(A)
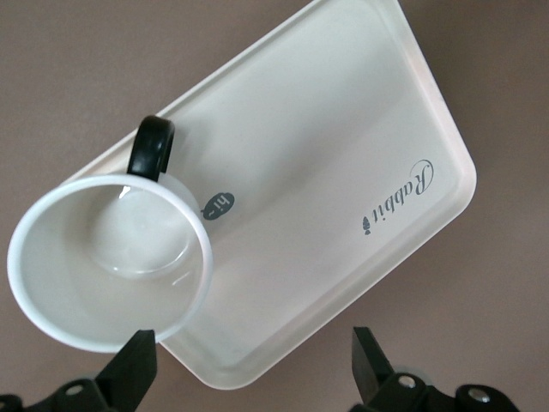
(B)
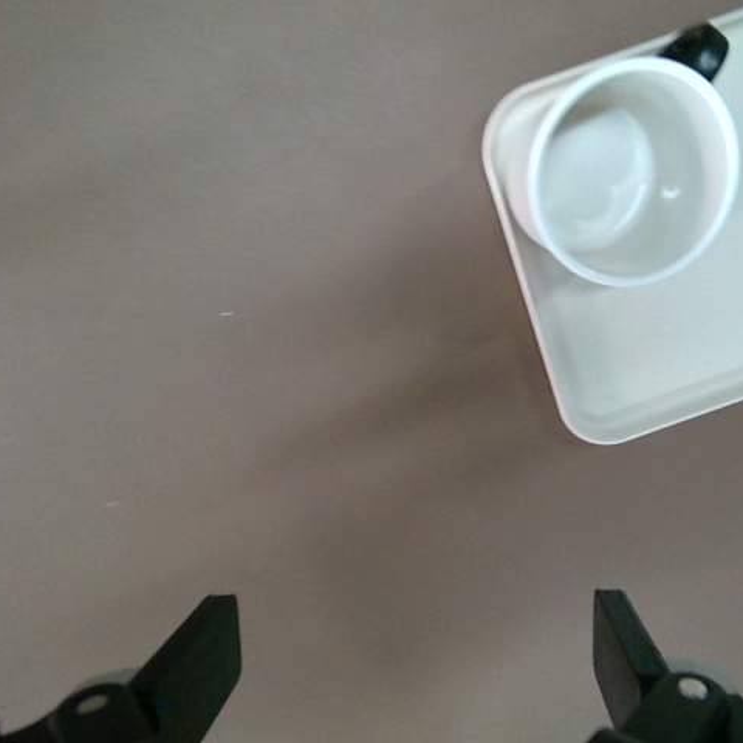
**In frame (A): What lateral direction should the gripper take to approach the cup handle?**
left

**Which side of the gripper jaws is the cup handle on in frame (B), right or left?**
right

